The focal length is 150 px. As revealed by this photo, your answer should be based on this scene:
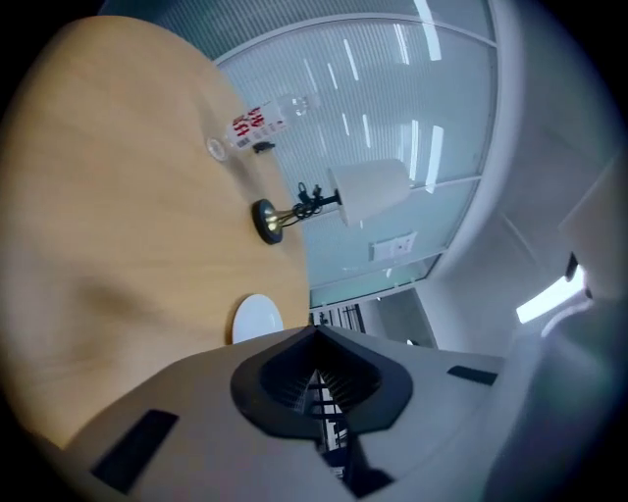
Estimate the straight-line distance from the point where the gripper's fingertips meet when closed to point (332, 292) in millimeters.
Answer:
2324

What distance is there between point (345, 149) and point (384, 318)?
149.67 inches

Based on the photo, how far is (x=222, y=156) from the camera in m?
0.264

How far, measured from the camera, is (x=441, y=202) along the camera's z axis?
3.538 ft

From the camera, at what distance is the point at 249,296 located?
0.870 feet

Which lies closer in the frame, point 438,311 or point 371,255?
point 371,255

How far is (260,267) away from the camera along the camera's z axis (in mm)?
332

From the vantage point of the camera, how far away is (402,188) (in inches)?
11.64

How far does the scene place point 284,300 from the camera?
40.1 centimetres

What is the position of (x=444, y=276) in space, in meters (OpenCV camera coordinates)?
(2.466, 0.463, 2.258)

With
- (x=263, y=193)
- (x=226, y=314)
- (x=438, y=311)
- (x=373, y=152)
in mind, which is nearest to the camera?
(x=226, y=314)

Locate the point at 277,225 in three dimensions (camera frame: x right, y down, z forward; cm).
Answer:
(-10.1, -7.6, 39.9)

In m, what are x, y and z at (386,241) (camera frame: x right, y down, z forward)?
(0.732, -0.110, 1.409)

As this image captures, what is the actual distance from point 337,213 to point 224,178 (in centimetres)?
92.4

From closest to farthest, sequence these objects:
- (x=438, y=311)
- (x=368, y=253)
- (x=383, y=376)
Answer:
(x=383, y=376) → (x=368, y=253) → (x=438, y=311)

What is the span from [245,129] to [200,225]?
0.192 m

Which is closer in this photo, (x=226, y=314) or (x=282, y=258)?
(x=226, y=314)

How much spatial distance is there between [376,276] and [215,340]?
2.222 meters

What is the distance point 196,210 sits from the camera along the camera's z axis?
7.37 inches

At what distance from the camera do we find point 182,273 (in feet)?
0.481

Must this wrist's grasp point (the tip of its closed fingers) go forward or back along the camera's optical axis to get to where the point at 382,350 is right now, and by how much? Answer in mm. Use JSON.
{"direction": "back", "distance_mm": 43}

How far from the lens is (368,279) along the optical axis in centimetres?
213.6

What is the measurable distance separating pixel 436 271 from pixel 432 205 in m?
1.555

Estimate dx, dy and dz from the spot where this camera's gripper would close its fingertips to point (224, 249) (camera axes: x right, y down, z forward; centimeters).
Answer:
(-16.1, -5.9, 12.2)

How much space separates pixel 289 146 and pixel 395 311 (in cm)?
396.3

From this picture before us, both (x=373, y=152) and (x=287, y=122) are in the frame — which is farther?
(x=373, y=152)

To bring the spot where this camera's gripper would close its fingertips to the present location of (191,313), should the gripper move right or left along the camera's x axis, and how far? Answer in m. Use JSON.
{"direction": "left", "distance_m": 0.157}
